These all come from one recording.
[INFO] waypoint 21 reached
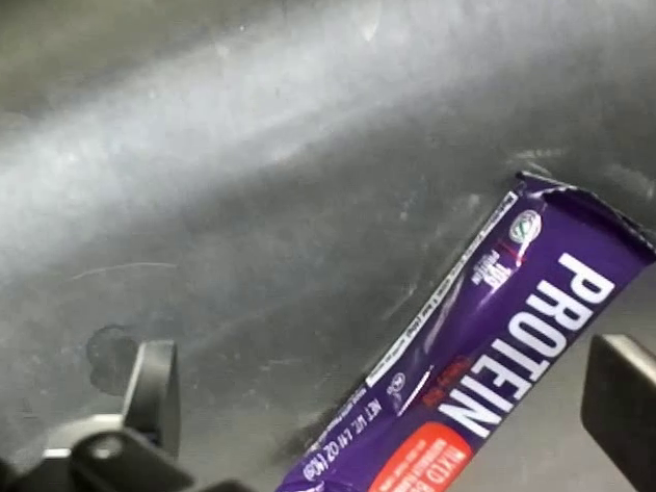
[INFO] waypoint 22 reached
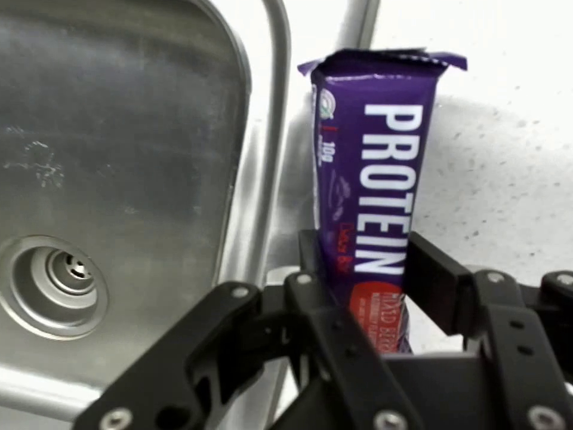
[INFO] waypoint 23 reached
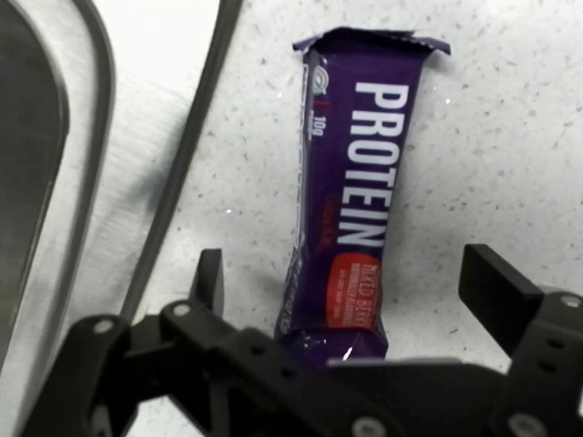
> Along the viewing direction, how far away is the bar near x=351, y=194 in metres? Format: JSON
{"value_m": 0.16}
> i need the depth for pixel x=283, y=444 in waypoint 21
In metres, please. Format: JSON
{"value_m": 0.25}
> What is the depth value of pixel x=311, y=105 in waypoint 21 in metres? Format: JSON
{"value_m": 0.22}
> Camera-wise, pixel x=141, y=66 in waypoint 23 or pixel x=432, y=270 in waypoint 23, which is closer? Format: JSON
{"value": "pixel x=141, y=66 in waypoint 23"}
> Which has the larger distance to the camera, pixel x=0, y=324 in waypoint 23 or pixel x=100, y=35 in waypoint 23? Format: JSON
{"value": "pixel x=0, y=324 in waypoint 23"}
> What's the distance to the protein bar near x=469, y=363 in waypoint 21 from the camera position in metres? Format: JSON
{"value_m": 0.22}
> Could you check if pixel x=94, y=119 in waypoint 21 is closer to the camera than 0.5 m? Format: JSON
{"value": true}
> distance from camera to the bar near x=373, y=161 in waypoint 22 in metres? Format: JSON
{"value_m": 0.13}
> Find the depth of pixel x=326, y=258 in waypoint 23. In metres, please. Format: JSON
{"value_m": 0.17}
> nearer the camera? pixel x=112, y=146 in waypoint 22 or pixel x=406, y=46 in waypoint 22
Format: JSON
{"value": "pixel x=406, y=46 in waypoint 22"}
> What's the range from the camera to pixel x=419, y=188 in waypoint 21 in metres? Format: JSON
{"value_m": 0.22}
